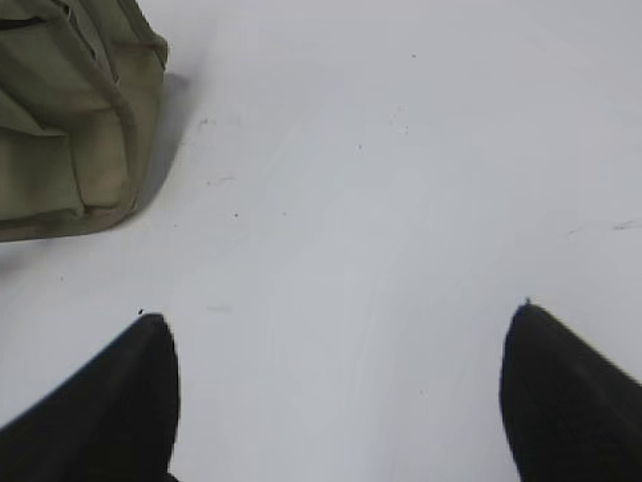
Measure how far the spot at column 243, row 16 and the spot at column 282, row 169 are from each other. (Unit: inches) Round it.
around 7 in
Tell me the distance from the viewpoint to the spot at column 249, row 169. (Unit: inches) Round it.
around 18 in
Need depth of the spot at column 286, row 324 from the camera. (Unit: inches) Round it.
around 15 in
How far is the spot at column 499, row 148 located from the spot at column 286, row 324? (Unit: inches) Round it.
around 7 in
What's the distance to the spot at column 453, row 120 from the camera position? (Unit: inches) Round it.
around 18 in
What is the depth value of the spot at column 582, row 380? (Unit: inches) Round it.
around 4 in
